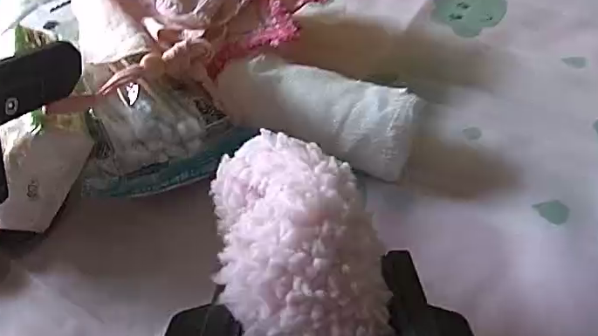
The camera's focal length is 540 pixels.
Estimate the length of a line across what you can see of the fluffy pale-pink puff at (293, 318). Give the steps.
Real size ≈ 2.7 cm
Endpoints: (242, 326), (389, 304)
Apparent size = √((389 - 242)² + (326 - 304)²) = 149 px
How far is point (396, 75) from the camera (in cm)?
25.4
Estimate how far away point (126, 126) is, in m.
0.181
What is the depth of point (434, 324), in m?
0.091
